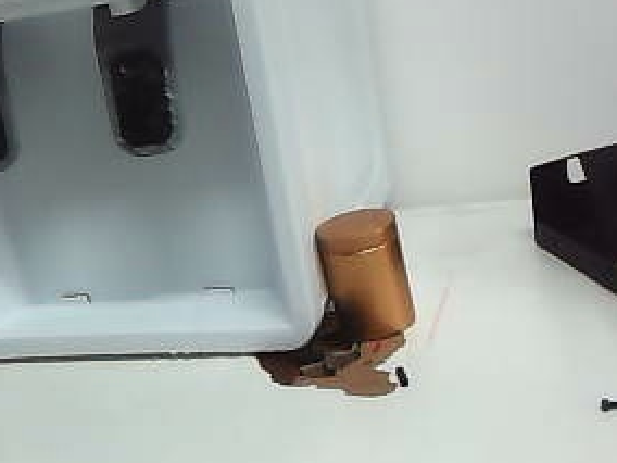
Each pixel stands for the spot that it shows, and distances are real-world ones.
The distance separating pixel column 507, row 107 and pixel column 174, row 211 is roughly 275 mm.
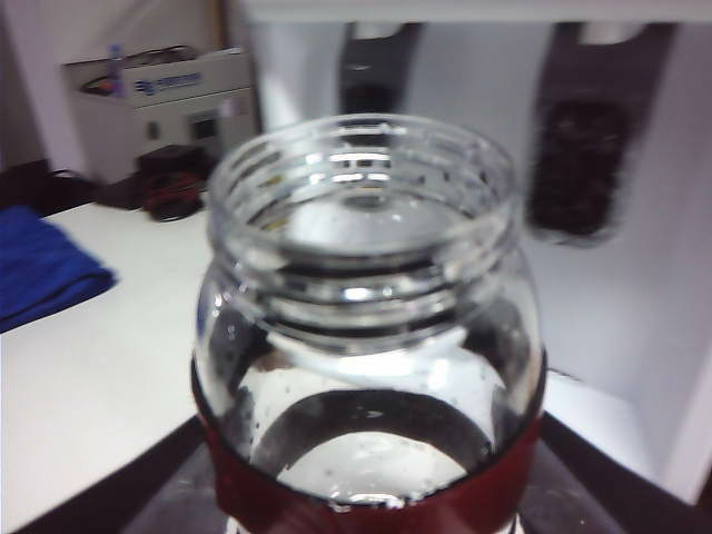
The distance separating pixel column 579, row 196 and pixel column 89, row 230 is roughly 555 mm.
